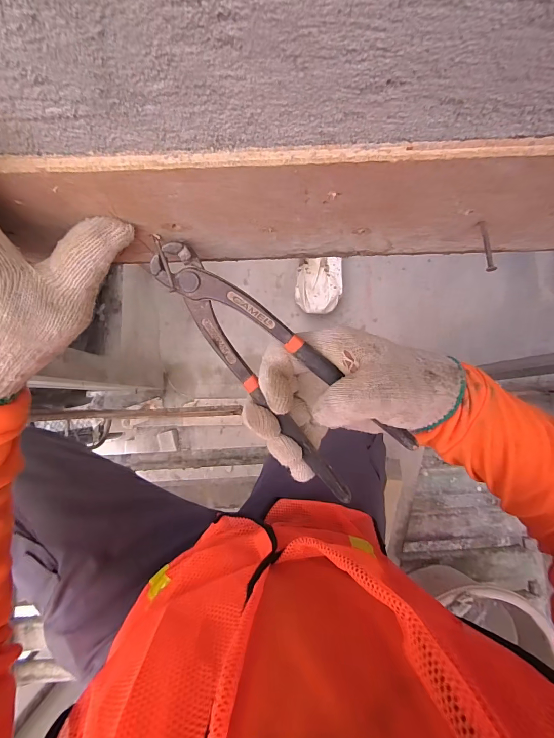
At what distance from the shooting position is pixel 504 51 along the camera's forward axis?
0.120 meters

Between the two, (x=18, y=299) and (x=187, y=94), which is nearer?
(x=187, y=94)

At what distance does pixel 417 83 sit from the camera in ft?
0.431

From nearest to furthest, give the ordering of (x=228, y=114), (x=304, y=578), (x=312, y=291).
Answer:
(x=228, y=114)
(x=304, y=578)
(x=312, y=291)

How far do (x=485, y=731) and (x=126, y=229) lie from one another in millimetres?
303

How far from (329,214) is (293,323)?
2.591 meters

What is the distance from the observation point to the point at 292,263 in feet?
8.421

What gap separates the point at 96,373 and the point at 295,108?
1.876 m

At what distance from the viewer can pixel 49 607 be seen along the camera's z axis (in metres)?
0.424

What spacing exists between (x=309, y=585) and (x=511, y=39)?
1.103ft

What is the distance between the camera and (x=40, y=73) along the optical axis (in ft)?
0.404

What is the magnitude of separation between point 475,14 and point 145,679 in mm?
355

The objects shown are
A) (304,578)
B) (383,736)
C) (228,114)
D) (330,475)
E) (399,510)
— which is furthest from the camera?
(399,510)

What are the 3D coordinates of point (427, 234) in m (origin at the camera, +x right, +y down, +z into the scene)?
(0.101, -0.090, 0.237)

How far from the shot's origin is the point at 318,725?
176 millimetres

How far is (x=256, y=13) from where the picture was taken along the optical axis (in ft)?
0.348

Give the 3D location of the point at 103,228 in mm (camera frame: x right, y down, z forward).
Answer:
(-98, -79, 200)

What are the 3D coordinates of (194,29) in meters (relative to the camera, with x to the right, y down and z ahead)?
(-0.026, -0.106, 0.110)

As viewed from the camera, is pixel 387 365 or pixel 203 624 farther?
pixel 203 624

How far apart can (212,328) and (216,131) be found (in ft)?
0.397

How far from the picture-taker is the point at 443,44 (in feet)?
0.385

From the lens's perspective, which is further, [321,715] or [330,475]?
[330,475]

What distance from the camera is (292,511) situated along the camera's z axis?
47.1 centimetres
